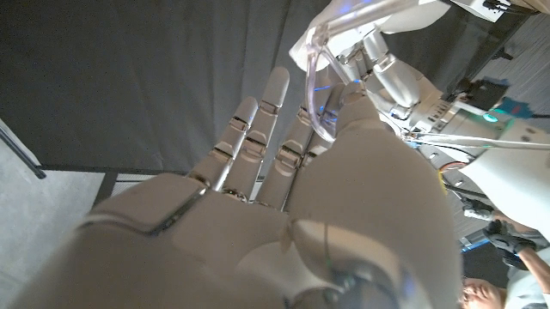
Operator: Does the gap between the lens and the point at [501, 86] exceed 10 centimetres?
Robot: Yes.
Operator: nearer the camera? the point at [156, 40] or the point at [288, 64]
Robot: That's the point at [156, 40].
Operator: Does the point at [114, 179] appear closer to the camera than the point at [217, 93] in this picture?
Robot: No.
